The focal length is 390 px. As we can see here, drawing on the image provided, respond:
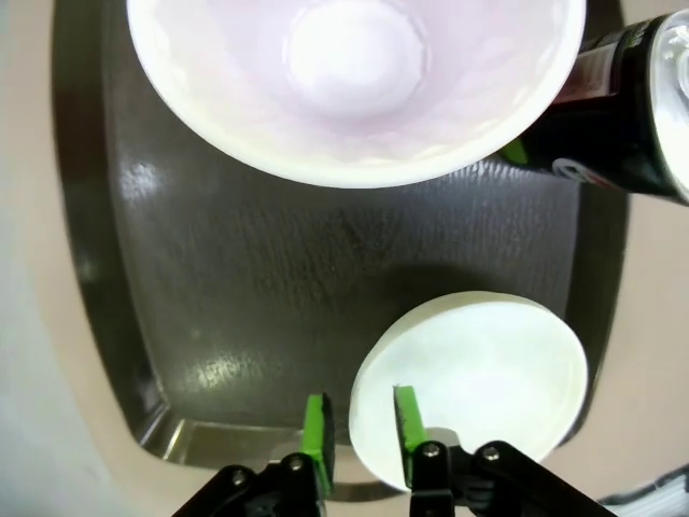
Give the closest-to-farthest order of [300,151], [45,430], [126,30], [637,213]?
[300,151] → [126,30] → [637,213] → [45,430]

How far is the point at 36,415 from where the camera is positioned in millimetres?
252

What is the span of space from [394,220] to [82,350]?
0.730ft

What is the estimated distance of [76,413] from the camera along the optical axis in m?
0.245

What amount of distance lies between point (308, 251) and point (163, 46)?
0.133m

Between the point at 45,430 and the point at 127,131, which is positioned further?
the point at 45,430

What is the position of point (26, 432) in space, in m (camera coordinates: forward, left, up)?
(0.262, 0.309, -0.163)

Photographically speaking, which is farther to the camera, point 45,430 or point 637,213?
point 45,430

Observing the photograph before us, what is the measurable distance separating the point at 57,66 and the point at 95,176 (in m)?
0.066

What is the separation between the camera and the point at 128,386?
0.680 ft

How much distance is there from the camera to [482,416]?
6.02 inches

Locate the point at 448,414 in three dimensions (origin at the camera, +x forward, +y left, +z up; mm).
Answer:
(153, -44, -63)

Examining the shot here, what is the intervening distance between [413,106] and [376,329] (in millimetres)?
113

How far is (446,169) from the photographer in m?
0.073

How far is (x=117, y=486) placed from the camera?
10.59 inches

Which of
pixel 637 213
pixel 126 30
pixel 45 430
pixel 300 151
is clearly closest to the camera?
pixel 300 151

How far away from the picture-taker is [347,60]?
0.161 metres

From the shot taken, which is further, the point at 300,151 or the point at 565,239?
the point at 565,239

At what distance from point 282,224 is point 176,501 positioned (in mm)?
259

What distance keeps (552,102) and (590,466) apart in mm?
287

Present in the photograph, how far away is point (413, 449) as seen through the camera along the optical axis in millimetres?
98

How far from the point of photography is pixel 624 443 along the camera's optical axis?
0.771ft

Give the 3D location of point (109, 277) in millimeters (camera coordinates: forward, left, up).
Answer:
(192, 132, -7)
